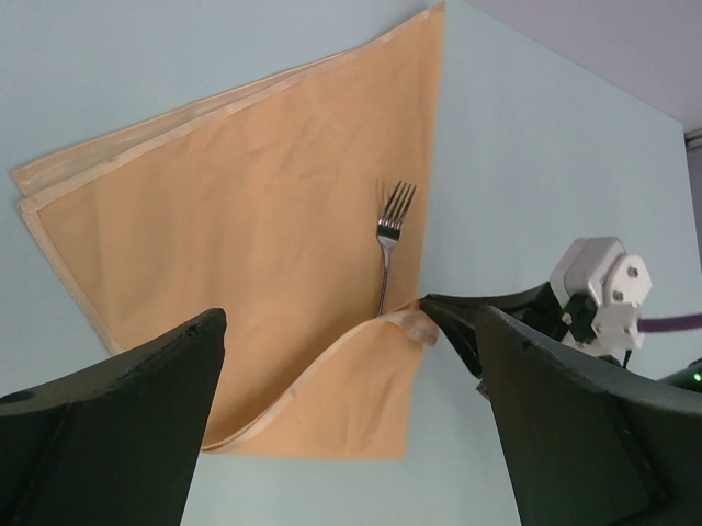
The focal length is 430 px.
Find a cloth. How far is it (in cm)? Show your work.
Location: (237, 202)
Edge pixels: (225, 93), (367, 458)
Size in pixels = √((367 - 225)² + (458 - 93)²) = 392 px
Real size ≈ 33.2 cm
Distance from the camera = focal length · real size / size in pixels = 430 · 33.2 / 392 = 36.4 cm
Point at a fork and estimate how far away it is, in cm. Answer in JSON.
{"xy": [393, 216], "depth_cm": 41.6}
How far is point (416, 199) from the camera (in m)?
0.437
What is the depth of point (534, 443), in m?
0.103
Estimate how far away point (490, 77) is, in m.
0.540
